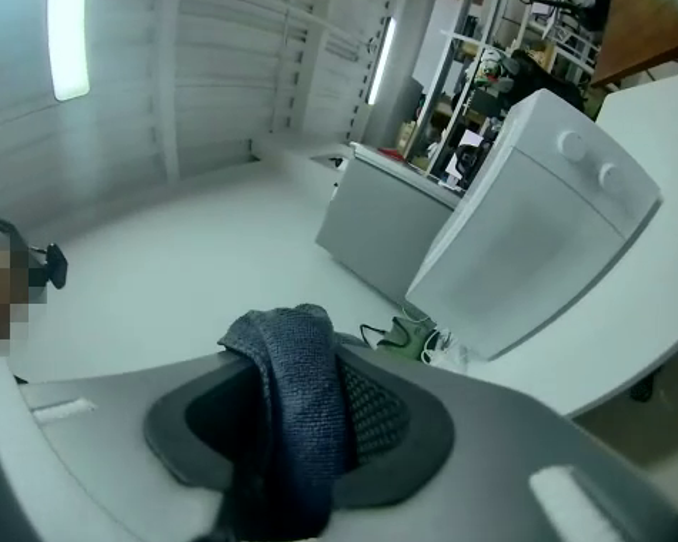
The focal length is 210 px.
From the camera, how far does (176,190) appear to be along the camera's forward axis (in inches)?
47.83

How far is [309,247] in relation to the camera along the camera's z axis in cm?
124.6

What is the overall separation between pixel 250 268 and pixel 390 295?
0.701 meters

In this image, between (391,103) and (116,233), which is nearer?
(116,233)

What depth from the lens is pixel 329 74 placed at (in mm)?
1970

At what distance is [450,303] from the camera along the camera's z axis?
17.34 inches

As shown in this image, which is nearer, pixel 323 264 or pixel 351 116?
pixel 323 264

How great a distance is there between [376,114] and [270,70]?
2.124m

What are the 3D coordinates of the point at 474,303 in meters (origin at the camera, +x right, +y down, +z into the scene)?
(0.271, 0.068, 0.411)

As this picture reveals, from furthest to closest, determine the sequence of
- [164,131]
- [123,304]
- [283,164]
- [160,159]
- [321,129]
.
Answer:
[321,129] > [283,164] > [160,159] > [164,131] > [123,304]

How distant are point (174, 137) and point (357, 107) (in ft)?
9.393

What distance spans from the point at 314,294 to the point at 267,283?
23.4cm

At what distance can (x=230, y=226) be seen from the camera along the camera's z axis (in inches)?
45.59

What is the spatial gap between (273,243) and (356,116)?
9.806 feet

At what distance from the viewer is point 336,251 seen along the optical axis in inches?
43.28

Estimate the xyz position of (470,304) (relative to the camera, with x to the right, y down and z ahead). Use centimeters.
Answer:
(26.5, 7.1, 41.7)

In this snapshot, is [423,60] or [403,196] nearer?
[403,196]

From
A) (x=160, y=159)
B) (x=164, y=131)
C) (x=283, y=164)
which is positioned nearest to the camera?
(x=164, y=131)

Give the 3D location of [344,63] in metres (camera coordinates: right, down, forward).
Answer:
(0.173, -2.580, 2.021)

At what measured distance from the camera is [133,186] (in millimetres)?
1107

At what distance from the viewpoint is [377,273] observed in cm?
104.2

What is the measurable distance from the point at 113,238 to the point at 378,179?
1.417m

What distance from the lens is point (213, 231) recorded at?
42.75 inches
